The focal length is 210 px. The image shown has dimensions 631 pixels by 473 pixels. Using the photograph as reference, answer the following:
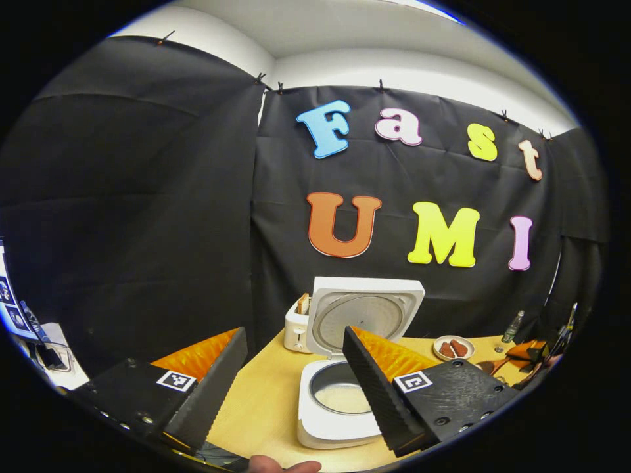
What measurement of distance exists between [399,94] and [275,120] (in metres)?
0.635

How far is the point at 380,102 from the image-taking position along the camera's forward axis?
768mm

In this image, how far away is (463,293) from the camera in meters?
0.740

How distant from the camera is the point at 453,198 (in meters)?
0.744

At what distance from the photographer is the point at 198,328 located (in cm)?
66.0

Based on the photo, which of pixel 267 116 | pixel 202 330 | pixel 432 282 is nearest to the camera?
pixel 202 330

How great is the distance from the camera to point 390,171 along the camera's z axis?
810mm

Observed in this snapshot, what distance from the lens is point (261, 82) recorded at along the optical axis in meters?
0.769

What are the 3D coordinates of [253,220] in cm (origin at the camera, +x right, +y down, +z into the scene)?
(-27.4, -8.1, 89.4)

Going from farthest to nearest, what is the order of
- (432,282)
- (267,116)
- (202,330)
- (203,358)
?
1. (267,116)
2. (432,282)
3. (202,330)
4. (203,358)

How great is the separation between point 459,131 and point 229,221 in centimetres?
113.3

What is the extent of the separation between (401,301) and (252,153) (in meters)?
0.861

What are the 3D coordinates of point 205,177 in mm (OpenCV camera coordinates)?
(-392, -242, 651)

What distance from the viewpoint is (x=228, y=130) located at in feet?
2.271

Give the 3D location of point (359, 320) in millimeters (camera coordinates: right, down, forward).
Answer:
(88, 187, 379)

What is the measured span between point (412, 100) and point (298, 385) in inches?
52.61

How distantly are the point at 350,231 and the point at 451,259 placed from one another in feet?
1.539

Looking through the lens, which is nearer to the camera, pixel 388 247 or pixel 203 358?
pixel 203 358

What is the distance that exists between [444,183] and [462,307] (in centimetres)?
63.6

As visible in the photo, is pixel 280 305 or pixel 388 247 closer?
pixel 388 247

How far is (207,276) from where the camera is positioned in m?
0.701

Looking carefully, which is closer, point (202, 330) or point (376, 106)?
point (202, 330)

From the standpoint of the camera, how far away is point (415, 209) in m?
0.792
